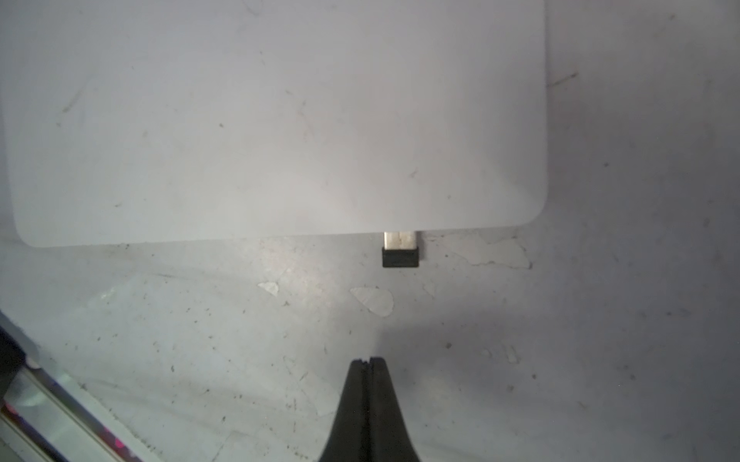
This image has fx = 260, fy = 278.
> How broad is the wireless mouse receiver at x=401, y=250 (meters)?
0.015 meters
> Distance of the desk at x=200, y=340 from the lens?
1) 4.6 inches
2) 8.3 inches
1)
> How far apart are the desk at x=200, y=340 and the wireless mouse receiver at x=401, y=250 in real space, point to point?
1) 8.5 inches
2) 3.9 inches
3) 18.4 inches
2)
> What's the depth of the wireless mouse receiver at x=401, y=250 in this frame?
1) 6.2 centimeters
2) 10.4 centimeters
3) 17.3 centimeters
2)
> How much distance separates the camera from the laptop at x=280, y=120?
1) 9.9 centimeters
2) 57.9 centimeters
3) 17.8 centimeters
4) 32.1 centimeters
1)
